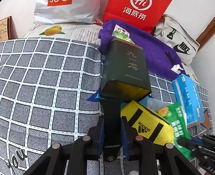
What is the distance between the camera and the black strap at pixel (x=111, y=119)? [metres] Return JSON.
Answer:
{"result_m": 0.11}
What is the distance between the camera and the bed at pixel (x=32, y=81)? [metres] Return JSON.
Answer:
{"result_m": 0.16}
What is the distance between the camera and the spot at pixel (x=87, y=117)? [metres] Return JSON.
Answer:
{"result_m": 0.16}
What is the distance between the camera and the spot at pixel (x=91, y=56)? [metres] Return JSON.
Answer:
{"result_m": 0.22}
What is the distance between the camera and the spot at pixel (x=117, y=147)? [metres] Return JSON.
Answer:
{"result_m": 0.11}
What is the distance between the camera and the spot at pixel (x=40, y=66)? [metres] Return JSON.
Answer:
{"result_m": 0.18}
